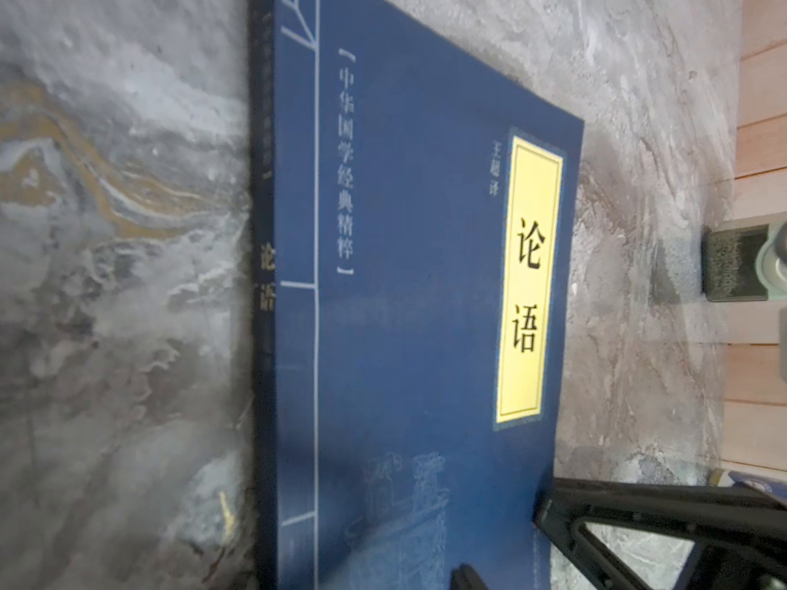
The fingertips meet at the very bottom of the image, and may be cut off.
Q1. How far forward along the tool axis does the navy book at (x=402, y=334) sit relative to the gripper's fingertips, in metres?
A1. 0.038 metres

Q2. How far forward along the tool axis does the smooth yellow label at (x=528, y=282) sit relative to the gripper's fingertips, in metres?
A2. 0.081 metres

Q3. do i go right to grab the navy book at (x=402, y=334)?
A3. yes

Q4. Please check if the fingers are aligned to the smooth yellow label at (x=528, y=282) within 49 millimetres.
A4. no

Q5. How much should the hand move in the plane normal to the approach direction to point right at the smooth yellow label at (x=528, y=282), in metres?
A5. 0.062 metres to the right, then 0.042 metres up

